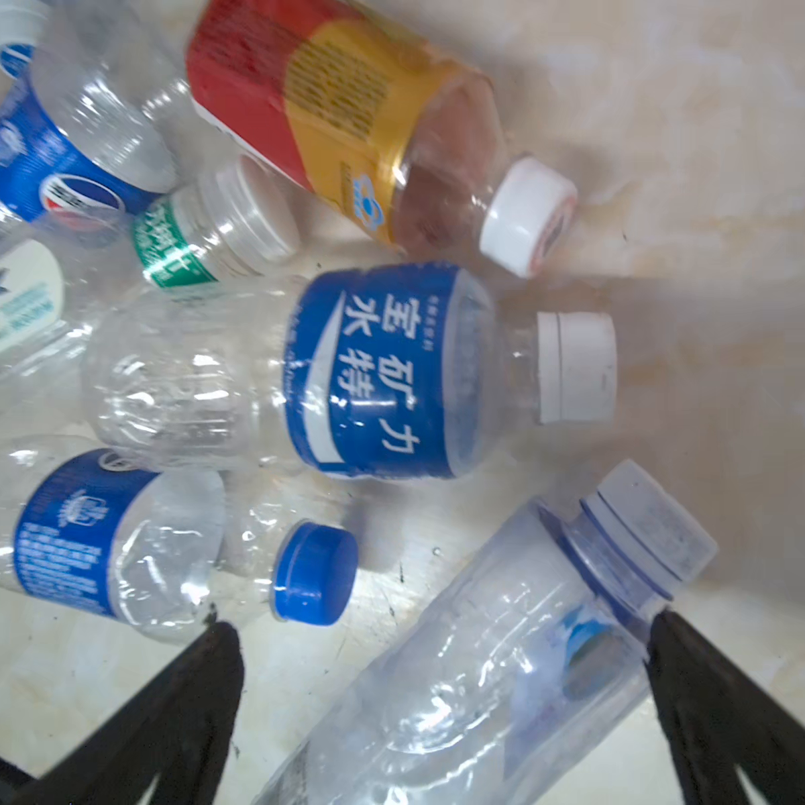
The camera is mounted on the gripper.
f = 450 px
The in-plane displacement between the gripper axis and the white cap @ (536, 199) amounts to 28 millimetres to the right and 74 millimetres up.
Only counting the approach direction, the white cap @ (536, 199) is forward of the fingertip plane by 72 millimetres.
